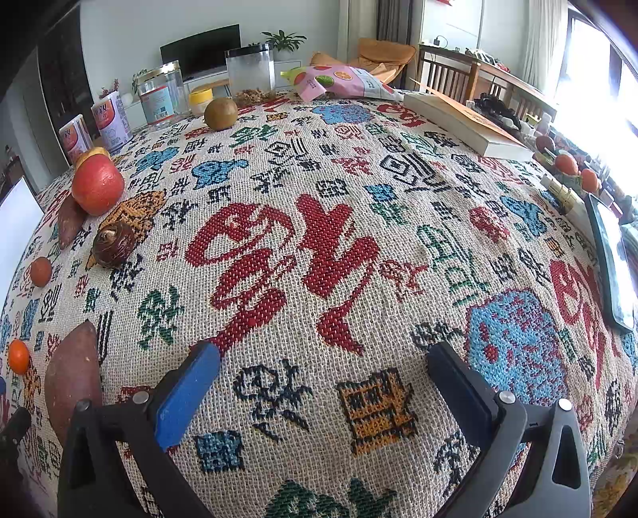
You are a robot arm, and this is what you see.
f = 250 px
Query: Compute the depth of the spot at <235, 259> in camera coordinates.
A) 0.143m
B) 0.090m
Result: A) 0.143m
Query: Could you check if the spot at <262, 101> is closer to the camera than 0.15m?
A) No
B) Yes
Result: A) No
